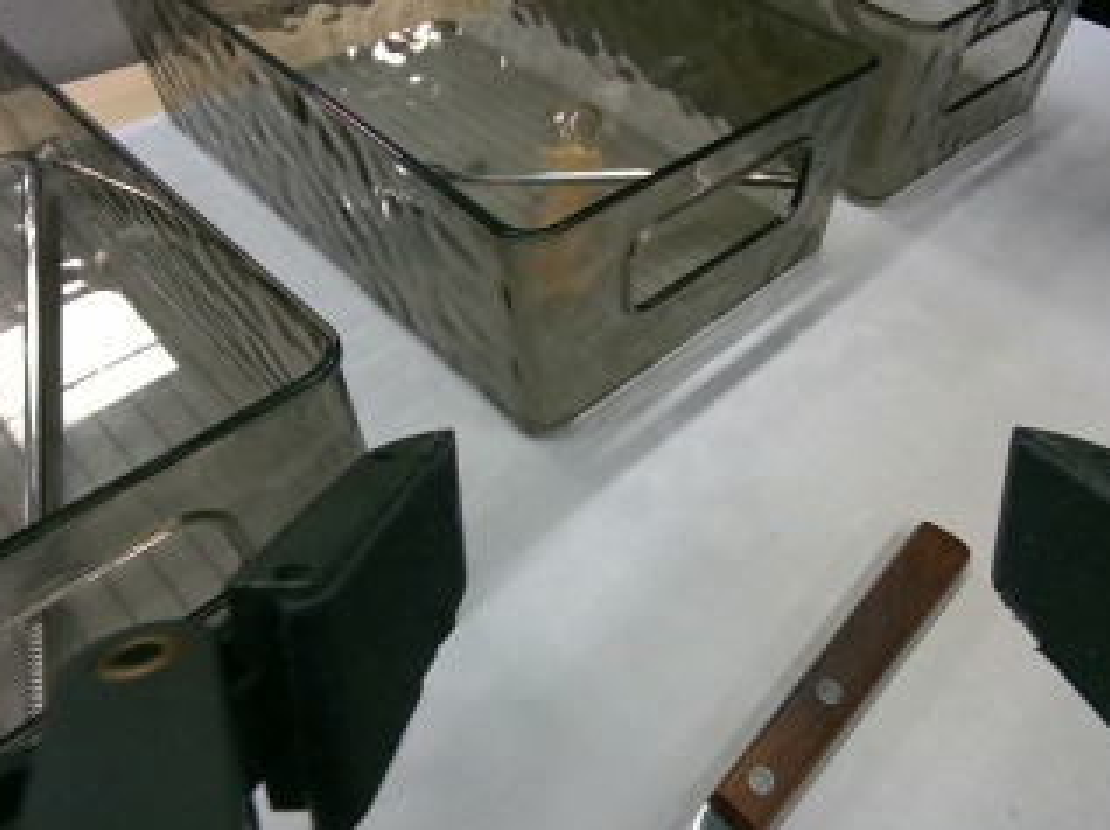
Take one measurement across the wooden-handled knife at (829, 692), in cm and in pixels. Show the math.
Real size ≈ 1.5 cm
Endpoints: (803, 673), (856, 713)
Size in the image = √((856 - 803)² + (713 - 673)²) = 66 px
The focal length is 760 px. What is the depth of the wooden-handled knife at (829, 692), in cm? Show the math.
Distance = focal length · real size / size in the image = 760 · 1.5 / 66 = 17.3 cm
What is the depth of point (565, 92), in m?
0.364
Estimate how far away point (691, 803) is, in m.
0.169
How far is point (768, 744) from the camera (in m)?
0.170
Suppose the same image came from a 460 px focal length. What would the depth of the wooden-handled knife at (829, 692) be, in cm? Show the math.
Distance = focal length · real size / size in the image = 460 · 1.5 / 66 = 10.5 cm
